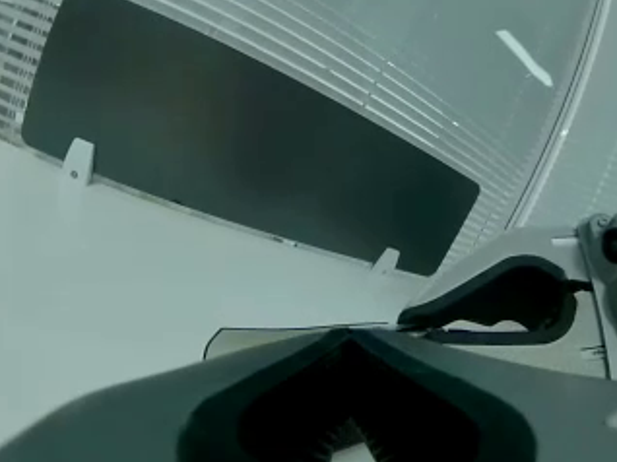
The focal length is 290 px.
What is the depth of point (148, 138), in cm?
34.2
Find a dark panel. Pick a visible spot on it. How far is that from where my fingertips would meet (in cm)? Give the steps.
Where the fingertips would meet: at (370, 323), depth ≈ 11.0 cm
Dark panel: at (255, 154), depth ≈ 40.2 cm
Forward = object depth − fingertip depth = 40.2 − 11.0 = 29.2 cm
Right of the fingertips ≈ -14.3 cm
Down from the fingertips ≈ -10.3 cm
Distance = √(forward² + right² + down²) = √(29.2² + (-14.3)² + (-10.3)²) = 34.1 cm
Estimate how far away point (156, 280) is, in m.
0.250
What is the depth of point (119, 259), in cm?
24.5
